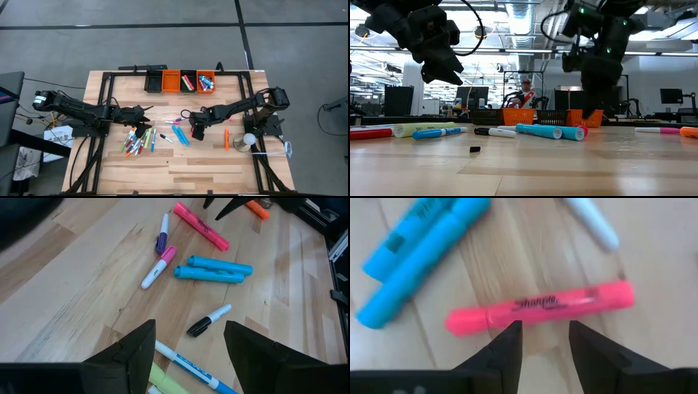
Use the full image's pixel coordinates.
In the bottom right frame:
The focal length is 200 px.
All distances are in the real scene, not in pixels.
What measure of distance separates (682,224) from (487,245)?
0.14 meters

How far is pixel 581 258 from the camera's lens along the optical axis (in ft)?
0.46

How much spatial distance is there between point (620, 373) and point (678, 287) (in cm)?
11.7

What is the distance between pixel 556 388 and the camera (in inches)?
5.57

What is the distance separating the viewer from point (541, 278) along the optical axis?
5.56 inches

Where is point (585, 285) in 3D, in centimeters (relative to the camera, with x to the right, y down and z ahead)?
(4.4, -0.7, 14.0)

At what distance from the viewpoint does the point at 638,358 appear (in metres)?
0.06

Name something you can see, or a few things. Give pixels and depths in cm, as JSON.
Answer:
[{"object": "pink marker", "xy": [541, 314], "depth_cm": 12.6}]

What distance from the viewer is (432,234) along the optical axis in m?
0.13

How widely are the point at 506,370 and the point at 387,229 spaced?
145 millimetres

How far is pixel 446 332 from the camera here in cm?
14.5

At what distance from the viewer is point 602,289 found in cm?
12.5

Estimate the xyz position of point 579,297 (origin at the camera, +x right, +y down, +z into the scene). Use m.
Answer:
(0.035, 0.001, 0.125)

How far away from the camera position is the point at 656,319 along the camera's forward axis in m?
0.14

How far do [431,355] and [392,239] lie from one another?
8.3cm
